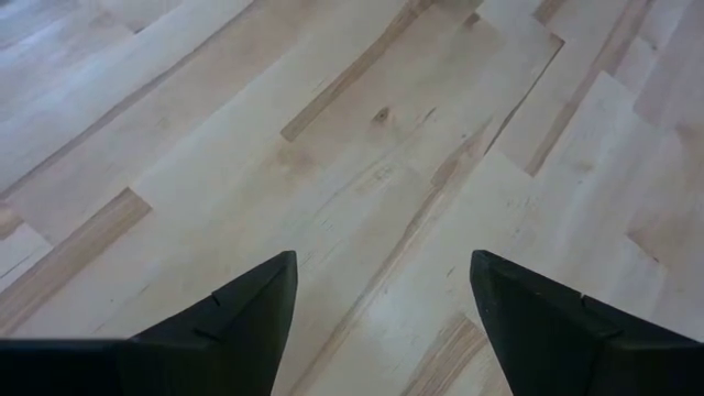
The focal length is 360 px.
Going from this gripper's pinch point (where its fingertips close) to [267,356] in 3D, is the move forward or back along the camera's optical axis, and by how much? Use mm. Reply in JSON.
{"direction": "back", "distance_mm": 30}

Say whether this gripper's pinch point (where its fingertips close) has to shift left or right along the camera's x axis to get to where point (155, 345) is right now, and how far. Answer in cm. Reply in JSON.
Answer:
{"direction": "left", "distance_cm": 3.4}

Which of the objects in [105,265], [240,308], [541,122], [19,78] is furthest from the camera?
[541,122]

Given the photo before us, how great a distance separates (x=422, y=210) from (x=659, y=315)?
20.2cm

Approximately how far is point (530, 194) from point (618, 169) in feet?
0.313

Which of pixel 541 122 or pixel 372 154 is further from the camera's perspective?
pixel 541 122

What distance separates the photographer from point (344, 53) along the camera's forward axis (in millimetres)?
295

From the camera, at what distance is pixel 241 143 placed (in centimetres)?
25.4

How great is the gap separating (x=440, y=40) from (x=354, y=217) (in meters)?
0.185

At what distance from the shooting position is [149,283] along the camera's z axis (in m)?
0.216

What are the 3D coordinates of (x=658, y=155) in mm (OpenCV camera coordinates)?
(278, -42, 322)

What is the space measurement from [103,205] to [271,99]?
5.22 inches

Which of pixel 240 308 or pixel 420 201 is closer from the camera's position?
pixel 240 308

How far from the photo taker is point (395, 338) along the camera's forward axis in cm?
23.2

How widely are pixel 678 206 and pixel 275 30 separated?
14.83 inches

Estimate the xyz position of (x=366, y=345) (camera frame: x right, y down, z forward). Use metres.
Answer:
(0.008, 0.092, 0.228)

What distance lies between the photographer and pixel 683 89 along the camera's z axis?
35.5 cm

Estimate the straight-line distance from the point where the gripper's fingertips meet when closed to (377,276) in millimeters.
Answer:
137

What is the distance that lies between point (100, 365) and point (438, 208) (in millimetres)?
248

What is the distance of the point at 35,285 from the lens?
0.205m

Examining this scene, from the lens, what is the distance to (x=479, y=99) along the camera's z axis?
0.305 m

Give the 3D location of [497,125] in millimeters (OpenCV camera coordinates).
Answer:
(120, -64, 300)

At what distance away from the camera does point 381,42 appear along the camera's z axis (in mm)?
305

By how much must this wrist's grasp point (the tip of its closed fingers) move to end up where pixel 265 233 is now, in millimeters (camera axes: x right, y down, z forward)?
(-70, 2, 128)

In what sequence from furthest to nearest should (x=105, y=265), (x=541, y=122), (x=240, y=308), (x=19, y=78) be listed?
1. (x=541, y=122)
2. (x=19, y=78)
3. (x=105, y=265)
4. (x=240, y=308)

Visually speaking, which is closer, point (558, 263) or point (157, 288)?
point (157, 288)

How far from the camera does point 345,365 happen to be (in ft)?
0.728
